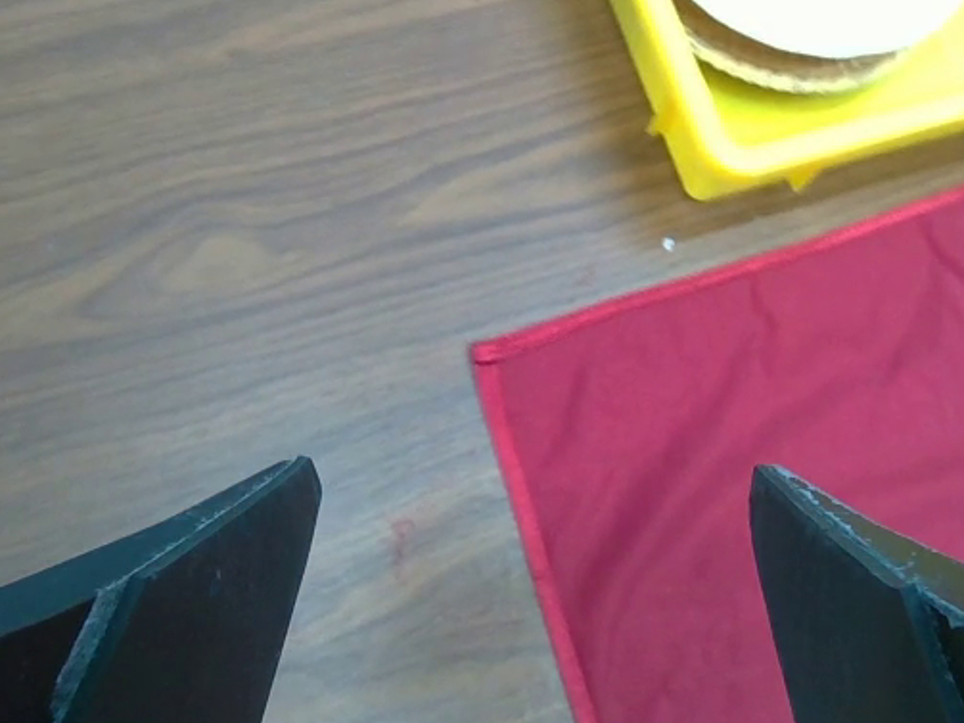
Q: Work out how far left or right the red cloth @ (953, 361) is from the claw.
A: Looks like 7.7 in to the right.
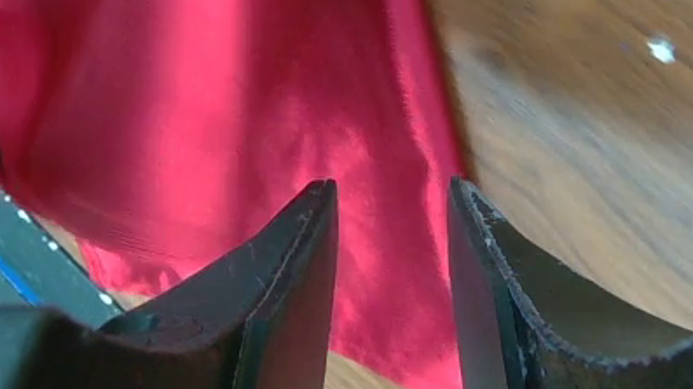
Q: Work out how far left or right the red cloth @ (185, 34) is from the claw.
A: Looks like 2.7 in to the left.
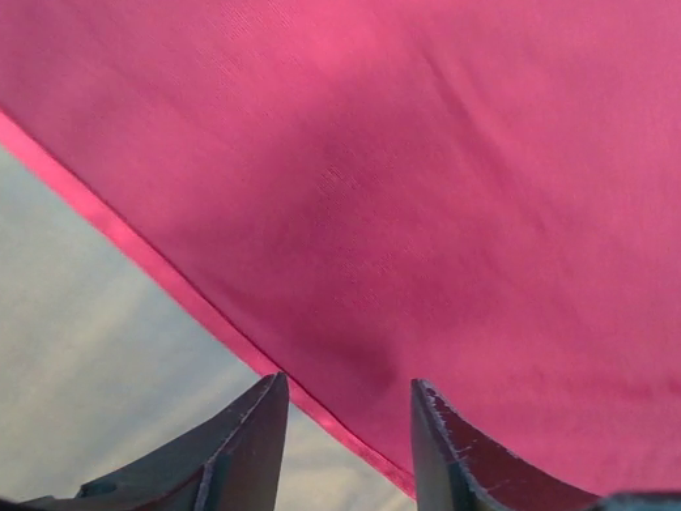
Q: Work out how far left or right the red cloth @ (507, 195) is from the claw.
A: Looks like 1.9 in to the right.
